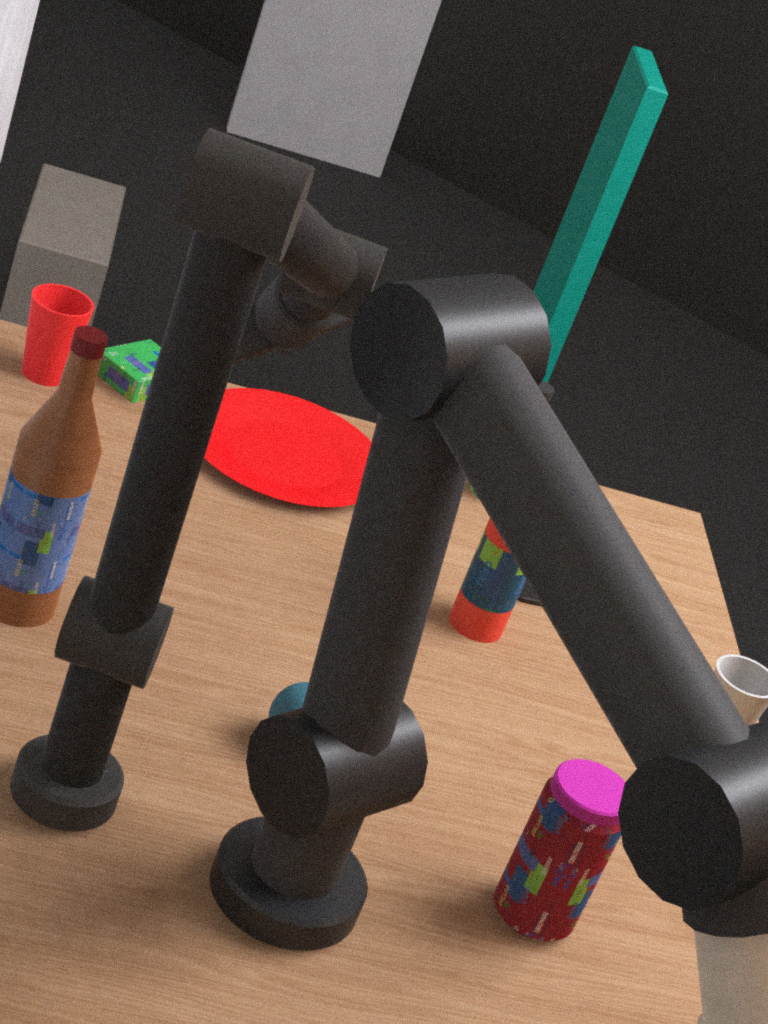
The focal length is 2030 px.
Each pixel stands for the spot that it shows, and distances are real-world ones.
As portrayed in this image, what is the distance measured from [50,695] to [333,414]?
68.9cm

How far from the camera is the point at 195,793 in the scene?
70.78 inches

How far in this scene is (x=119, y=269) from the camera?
4637 millimetres

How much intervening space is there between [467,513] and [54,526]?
0.642 metres

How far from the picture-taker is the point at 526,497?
1.393m

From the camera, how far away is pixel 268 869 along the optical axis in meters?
1.672

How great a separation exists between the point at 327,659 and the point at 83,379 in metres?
0.390

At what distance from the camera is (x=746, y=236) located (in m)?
5.350

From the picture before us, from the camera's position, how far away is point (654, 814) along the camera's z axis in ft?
4.264

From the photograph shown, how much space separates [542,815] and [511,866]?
70mm

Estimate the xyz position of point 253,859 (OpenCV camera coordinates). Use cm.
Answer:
(-10.9, 28.9, 169.2)

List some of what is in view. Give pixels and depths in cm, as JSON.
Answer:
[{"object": "cup", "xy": [52, 330], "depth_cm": 224.9}, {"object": "bottle", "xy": [50, 488], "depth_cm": 183.3}]

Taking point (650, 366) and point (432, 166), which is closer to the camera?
point (650, 366)

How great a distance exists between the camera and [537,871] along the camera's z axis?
5.717ft

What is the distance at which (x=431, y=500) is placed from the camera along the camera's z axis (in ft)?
4.932

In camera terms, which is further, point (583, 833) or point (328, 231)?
point (583, 833)

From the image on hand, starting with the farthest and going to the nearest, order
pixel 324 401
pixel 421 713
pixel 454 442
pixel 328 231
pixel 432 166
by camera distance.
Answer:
pixel 432 166
pixel 324 401
pixel 421 713
pixel 328 231
pixel 454 442

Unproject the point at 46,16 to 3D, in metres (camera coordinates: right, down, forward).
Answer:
(-0.963, -1.415, 5.806)
